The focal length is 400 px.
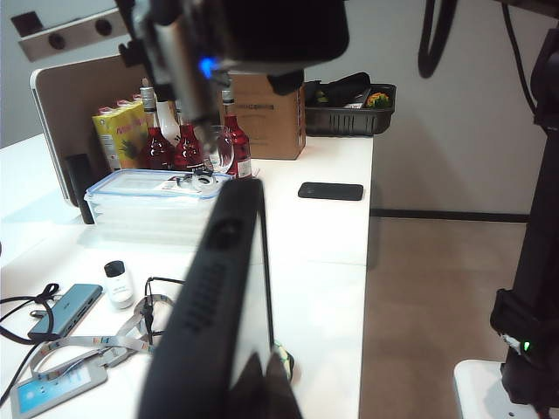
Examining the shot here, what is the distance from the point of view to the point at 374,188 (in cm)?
230.4

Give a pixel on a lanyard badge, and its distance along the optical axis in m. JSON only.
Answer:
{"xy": [61, 384], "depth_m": 0.523}

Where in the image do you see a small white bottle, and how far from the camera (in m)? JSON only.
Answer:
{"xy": [118, 283], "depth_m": 0.685}

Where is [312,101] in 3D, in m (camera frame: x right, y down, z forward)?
(0.097, -0.418, 1.523)

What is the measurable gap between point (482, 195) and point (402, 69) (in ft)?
2.69

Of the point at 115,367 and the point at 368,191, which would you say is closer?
the point at 115,367

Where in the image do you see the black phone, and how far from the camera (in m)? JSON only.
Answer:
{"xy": [331, 191], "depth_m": 1.013}

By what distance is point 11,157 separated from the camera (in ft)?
4.76

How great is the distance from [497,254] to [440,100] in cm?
81.4

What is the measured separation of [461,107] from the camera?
199.4 centimetres

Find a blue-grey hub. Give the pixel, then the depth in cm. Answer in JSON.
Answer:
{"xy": [65, 309], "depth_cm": 64.3}

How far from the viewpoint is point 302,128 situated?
1312 mm

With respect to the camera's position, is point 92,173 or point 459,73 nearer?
point 92,173

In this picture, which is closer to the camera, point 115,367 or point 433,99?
point 115,367

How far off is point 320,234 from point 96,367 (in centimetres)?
47.7

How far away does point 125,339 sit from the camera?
1.898 feet

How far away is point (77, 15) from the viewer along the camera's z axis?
2228 millimetres

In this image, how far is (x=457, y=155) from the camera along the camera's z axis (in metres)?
2.11

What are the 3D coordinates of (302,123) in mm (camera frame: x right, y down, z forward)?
(52, -286, 1303)

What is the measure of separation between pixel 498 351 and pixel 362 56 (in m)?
1.44

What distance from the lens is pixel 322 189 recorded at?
1026 millimetres

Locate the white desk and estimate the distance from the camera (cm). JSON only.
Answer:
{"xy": [323, 253], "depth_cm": 77.7}
